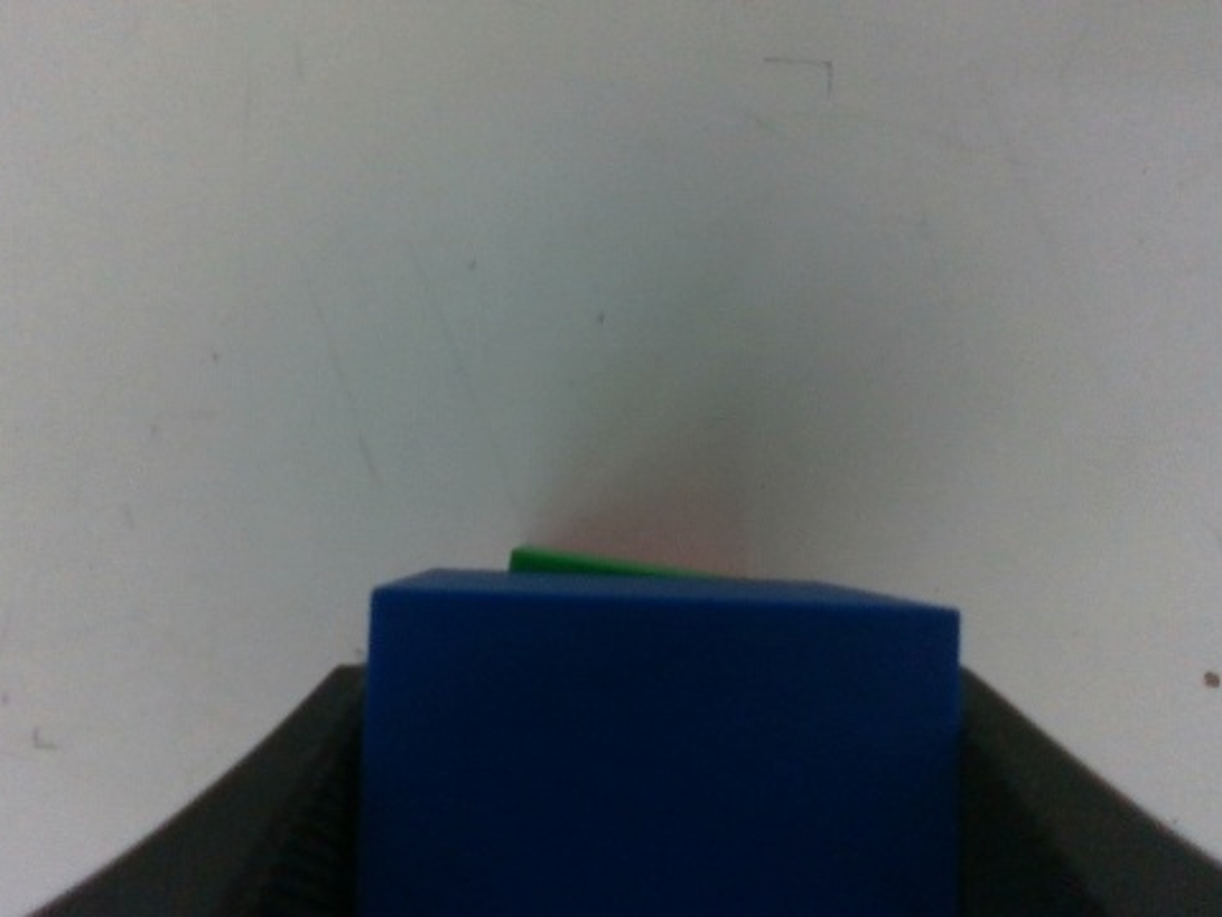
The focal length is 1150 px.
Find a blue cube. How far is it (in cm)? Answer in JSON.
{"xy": [660, 747], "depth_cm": 10.5}
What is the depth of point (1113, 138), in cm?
26.5
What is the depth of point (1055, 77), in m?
0.265
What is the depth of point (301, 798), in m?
0.091
